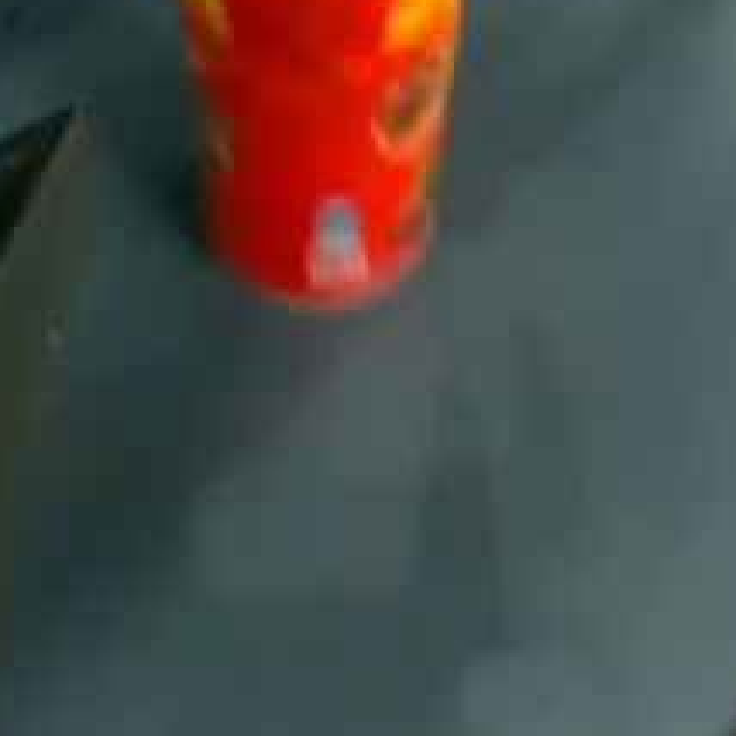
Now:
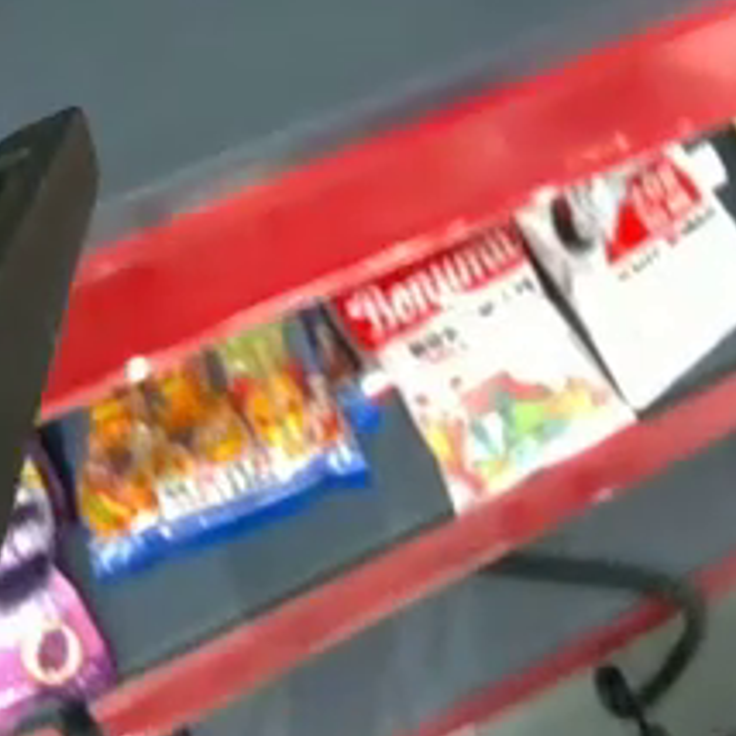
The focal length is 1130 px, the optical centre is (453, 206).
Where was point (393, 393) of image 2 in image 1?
out of view
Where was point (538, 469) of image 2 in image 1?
out of view
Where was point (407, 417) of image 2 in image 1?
out of view
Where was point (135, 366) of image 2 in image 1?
out of view
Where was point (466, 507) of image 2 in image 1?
out of view
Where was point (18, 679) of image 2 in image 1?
out of view
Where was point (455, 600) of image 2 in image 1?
out of view
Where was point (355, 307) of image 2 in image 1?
out of view
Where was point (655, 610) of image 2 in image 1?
out of view
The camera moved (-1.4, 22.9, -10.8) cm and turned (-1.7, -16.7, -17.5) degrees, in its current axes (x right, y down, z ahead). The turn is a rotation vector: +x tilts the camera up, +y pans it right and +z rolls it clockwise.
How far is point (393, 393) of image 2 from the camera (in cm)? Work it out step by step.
In image 1: out of view, so can't triangulate
Estimated depth ≈ 68.2 cm
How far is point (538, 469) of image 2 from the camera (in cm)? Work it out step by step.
In image 1: out of view, so can't triangulate
Estimated depth ≈ 67.2 cm
